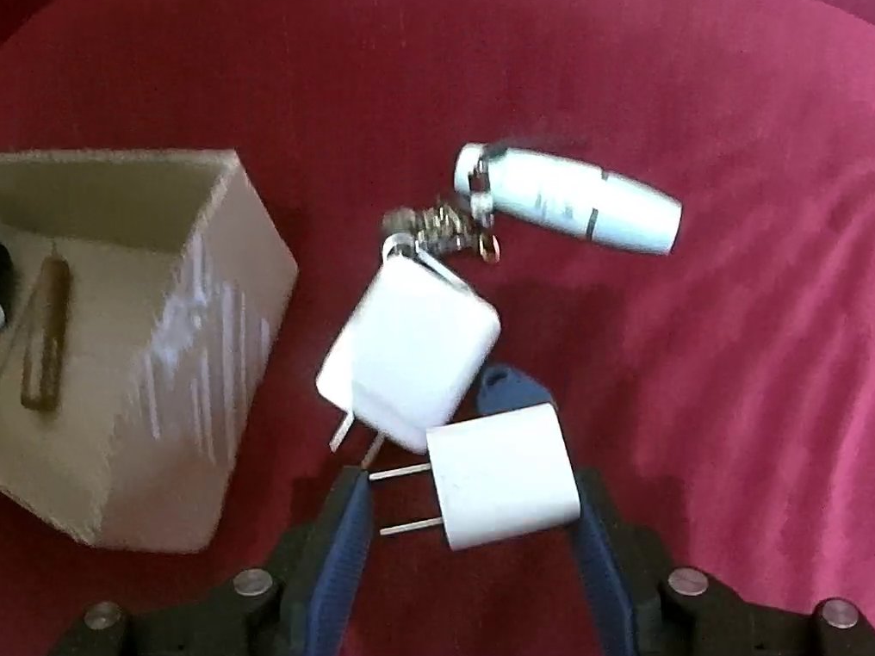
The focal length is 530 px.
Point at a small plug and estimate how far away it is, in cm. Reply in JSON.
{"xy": [504, 479], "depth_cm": 11.0}
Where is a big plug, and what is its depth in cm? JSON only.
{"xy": [407, 362], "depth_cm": 16.3}
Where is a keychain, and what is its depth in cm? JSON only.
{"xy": [446, 225], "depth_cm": 19.5}
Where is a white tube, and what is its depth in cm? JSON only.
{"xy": [568, 194], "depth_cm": 18.7}
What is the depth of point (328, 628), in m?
0.07
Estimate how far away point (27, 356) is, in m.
0.17
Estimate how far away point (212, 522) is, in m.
0.16
